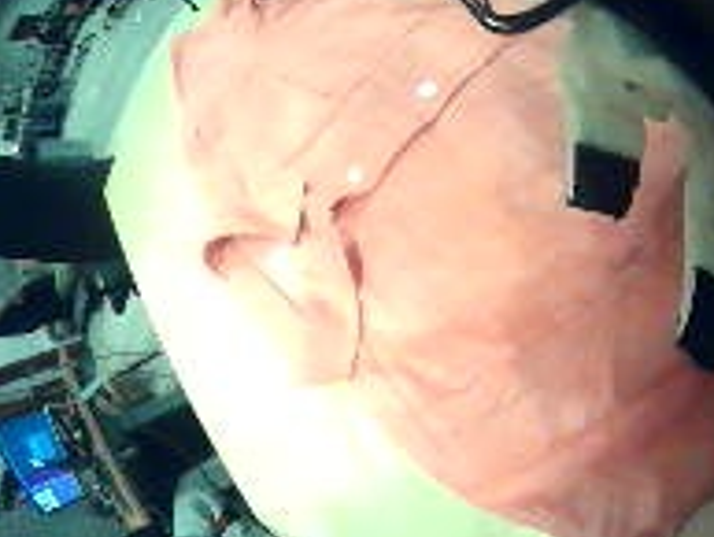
How far into the scene is pixel (149, 142), counting from the camera?
=> It's 0.335 meters away.
Report the depth value at pixel (116, 175).
=> Roughly 0.393 meters from the viewpoint.
Please report the distance between the lens and pixel (183, 227).
=> Roughly 0.299 meters from the viewpoint.
Tell me: pixel (386, 253) or pixel (227, 157), which is nearer the camera?
=> That would be pixel (386, 253).
Checking: how far is pixel (75, 194) from my camera right now?
=> Depth: 0.573 meters.
How far away does pixel (253, 275) sit from the point where this was shot?
=> Close to 0.251 meters.
